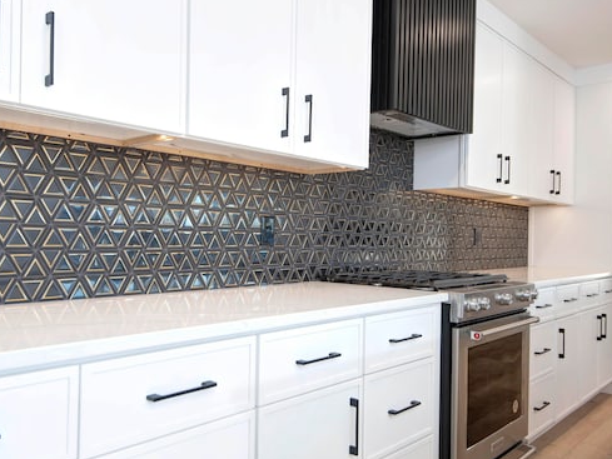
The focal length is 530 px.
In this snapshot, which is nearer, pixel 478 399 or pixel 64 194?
pixel 64 194

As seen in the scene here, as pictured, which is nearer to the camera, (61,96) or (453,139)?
(61,96)

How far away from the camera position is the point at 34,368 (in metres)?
0.93

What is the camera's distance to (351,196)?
104 inches

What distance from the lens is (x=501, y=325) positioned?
231 cm

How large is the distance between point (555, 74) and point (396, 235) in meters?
2.11

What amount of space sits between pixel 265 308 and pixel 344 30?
1.15 m

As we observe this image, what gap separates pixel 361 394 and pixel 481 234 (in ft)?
7.78

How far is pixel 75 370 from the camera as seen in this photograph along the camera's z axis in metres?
0.99

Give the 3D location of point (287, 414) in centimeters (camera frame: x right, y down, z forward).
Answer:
(-5, 51, 144)

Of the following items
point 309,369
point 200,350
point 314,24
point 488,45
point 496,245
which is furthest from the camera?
point 496,245

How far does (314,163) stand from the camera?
205 centimetres

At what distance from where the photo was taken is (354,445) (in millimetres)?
1659

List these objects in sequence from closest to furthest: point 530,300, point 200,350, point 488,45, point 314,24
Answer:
point 200,350 < point 314,24 < point 530,300 < point 488,45

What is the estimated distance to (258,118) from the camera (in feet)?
5.60

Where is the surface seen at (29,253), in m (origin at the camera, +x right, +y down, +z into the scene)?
(-0.78, 0.07, 1.46)

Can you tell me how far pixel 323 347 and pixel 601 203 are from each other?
3536mm

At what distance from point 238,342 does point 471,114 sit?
83.3 inches

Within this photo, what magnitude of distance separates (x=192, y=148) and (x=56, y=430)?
39.8 inches

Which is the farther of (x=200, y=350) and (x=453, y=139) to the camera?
(x=453, y=139)

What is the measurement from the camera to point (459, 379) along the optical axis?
206 cm

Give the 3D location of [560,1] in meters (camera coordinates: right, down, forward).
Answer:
(1.48, -1.33, 3.17)

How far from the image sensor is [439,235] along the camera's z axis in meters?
3.31
